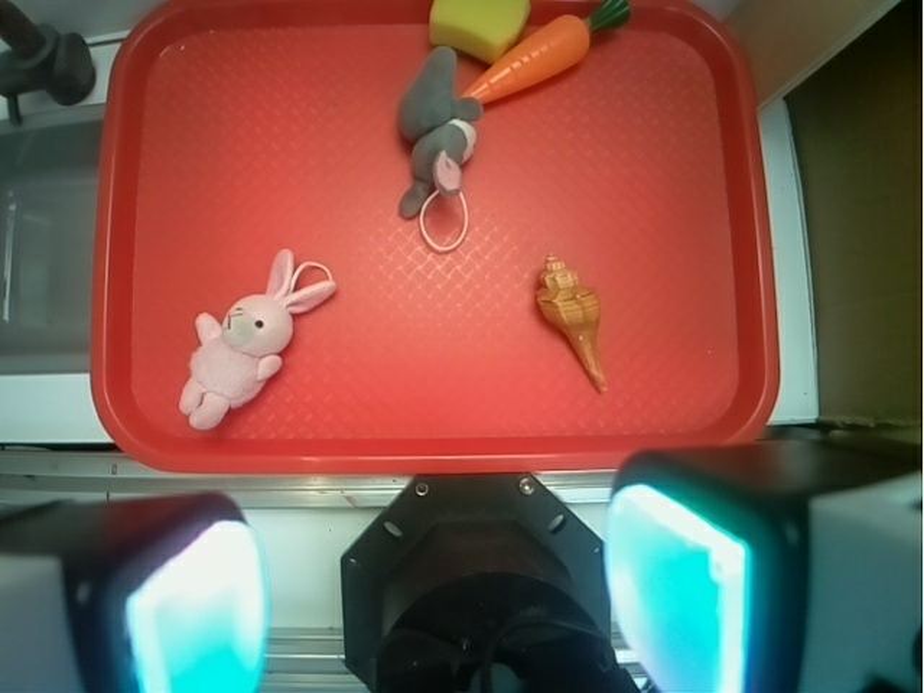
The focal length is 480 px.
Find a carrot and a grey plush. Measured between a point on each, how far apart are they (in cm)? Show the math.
Carrot: at (536, 55), depth ~ 26.6 cm
Grey plush: at (439, 129), depth ~ 24.7 cm
Gap across the image ~ 7.8 cm
Depth gap = 26.6 - 24.7 = 1.9 cm
Straight-line distance = sqrt(gap across the image**2 + depth gap**2) = sqrt(7.8**2 + 1.9**2) = 8.0 cm
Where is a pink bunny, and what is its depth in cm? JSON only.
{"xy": [247, 341], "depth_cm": 25.2}
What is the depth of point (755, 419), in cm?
26.8
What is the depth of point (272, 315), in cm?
25.7
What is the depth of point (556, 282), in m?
0.26
